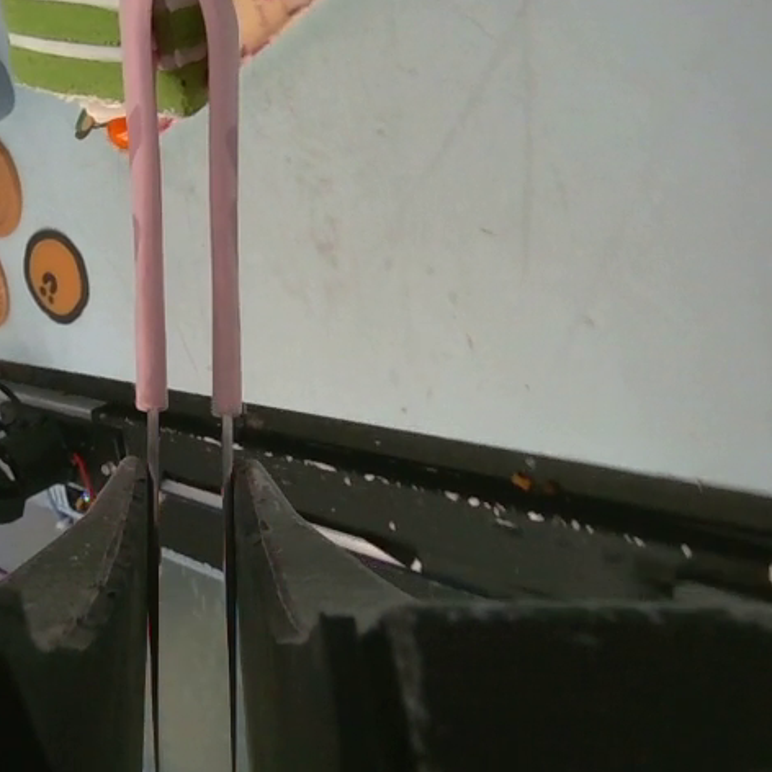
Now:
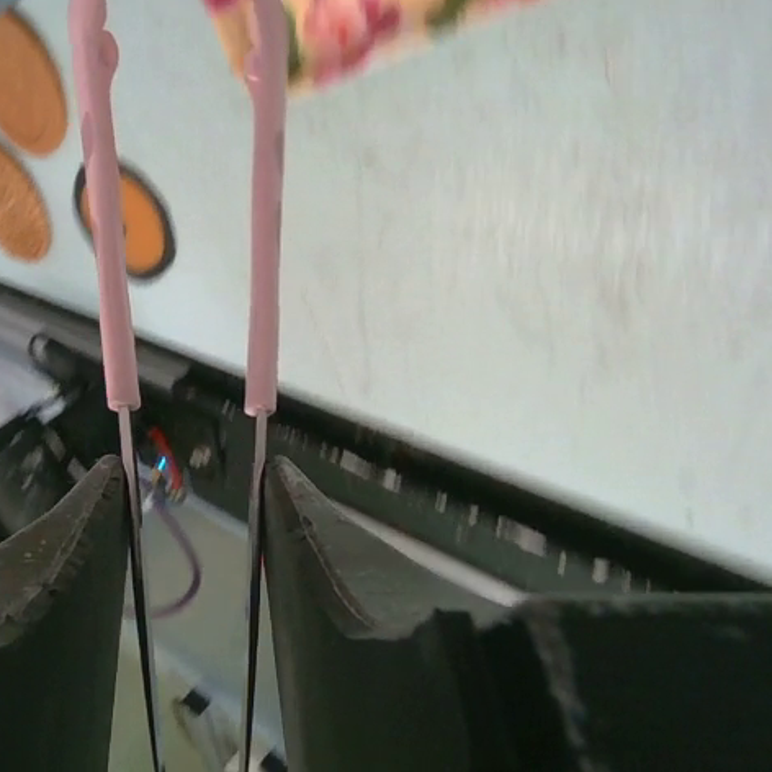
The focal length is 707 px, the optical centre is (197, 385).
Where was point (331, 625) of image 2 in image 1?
on the gripper
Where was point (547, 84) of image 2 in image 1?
[269, 126]
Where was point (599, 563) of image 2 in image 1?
[368, 477]
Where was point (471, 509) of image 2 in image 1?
[288, 458]
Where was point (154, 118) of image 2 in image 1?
[74, 194]
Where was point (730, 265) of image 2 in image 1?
[373, 216]
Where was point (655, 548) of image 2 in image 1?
[396, 452]
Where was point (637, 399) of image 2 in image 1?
[355, 326]
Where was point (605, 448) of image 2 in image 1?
[349, 372]
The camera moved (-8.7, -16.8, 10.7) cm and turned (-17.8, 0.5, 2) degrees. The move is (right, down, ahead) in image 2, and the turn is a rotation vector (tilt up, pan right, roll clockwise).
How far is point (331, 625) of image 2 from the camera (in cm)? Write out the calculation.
Match in image 1: it moves with the camera, so can't triangulate
Estimated depth ≈ 7.8 cm
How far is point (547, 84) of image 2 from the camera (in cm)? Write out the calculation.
Match in image 1: (269, 126)
Lens distortion: small
Without the rotation = (269, 126) rotated by (17.8, -0.5, -2) degrees = (261, -168)
Parallax in x = 261 - 547 = -286 px
Pixels from centre = 261 - 197 = 64 px
Depth = (focal length * move right - pixels from centre * move ahead) / parallax = (707 * (-8.7) - 64 * 10.7) / (-286) = (-6150.9 - 684.8) / (-286) = -6835.7 / (-286) = 23.9 cm
